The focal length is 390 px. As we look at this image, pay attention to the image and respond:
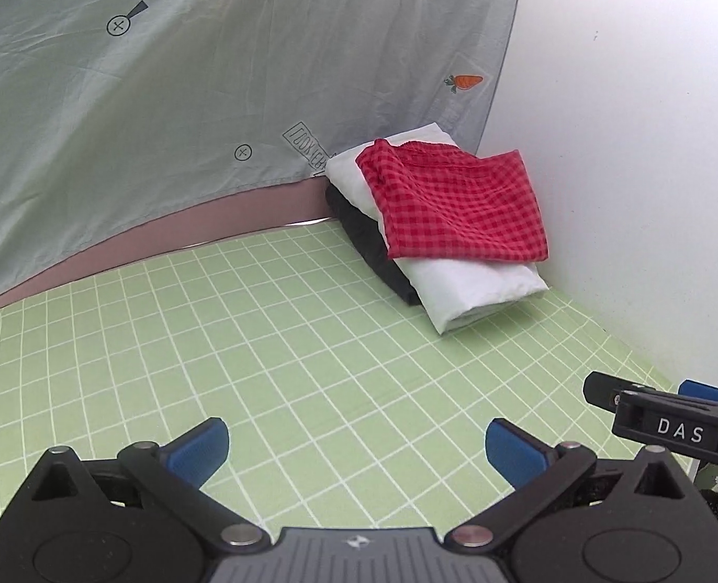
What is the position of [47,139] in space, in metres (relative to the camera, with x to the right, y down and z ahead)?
(-0.369, -0.195, 0.334)

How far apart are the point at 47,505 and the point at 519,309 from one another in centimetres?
57.5

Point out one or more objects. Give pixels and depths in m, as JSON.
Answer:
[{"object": "folded red checked garment", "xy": [455, 205], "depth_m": 0.523}, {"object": "white wall", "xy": [644, 157], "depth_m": 0.435}, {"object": "green grid worktop", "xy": [264, 345], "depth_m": 0.404}, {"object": "folded white garment", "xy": [478, 283], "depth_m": 0.440}]

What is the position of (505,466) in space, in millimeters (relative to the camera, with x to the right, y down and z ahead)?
(47, 54, 109)

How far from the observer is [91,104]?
1.134 feet

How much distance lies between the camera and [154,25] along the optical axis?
33.3cm

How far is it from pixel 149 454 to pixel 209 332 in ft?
1.127

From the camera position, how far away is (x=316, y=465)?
0.984ft

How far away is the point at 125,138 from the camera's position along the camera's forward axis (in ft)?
1.379

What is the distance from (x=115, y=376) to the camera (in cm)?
33.2

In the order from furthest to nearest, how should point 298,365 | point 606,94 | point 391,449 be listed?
point 606,94, point 298,365, point 391,449

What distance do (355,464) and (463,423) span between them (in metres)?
0.120

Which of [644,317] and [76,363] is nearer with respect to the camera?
[76,363]

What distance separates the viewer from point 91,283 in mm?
438

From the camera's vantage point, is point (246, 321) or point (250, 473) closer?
point (250, 473)

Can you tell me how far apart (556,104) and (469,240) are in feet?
1.052

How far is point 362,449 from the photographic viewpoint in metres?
0.320

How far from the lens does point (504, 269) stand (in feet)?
1.550
